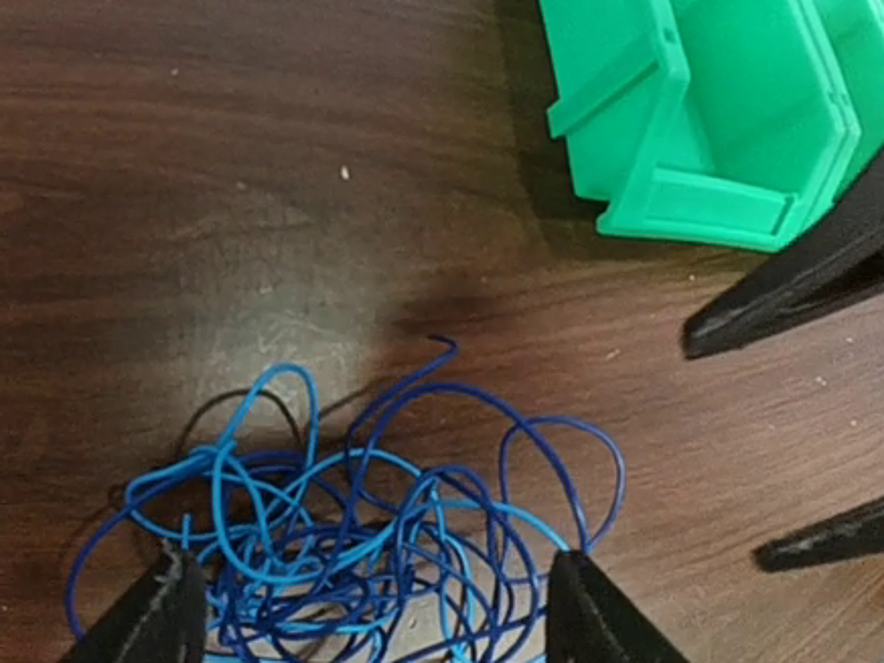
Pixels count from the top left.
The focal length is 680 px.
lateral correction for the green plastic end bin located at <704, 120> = right
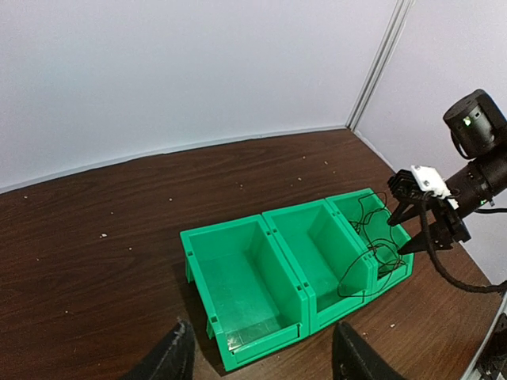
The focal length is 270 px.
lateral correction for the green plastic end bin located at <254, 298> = left
